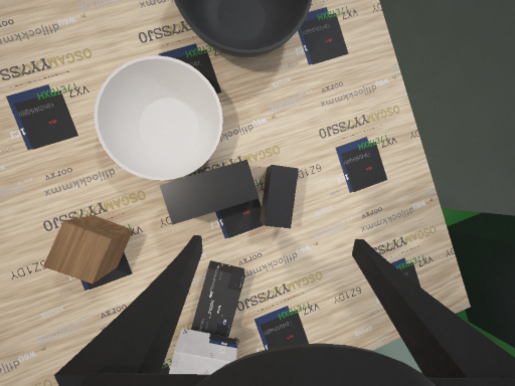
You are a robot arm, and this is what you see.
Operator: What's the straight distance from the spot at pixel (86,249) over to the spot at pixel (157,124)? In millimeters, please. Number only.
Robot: 146
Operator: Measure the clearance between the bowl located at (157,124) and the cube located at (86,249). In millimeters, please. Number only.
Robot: 63
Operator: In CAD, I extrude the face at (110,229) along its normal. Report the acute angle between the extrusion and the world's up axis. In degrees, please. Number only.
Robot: 90
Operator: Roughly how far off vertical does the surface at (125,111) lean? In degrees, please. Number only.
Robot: 43
